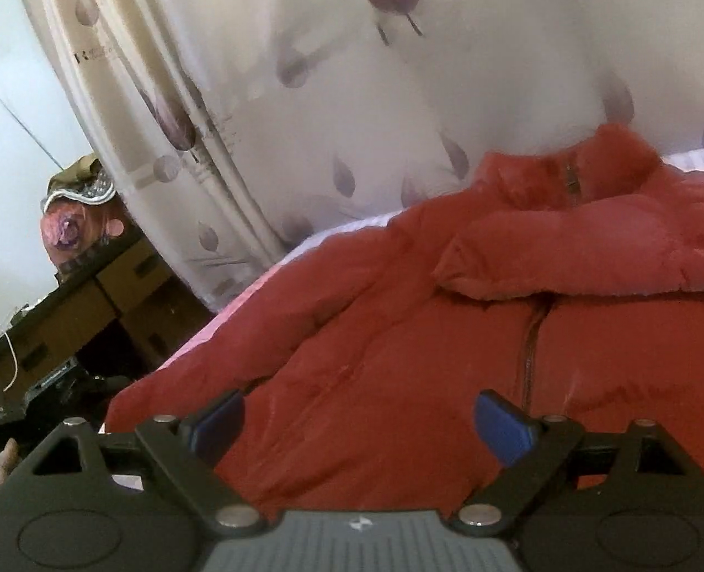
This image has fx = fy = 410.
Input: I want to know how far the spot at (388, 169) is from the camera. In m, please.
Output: Maybe 0.696 meters.
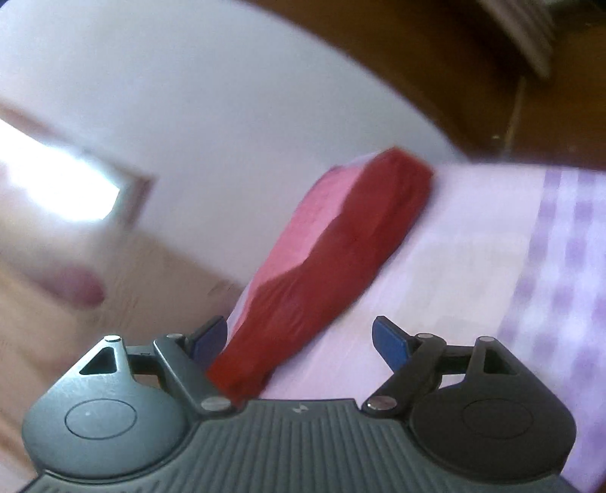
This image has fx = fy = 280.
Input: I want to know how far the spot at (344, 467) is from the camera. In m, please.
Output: Maybe 0.038 meters.
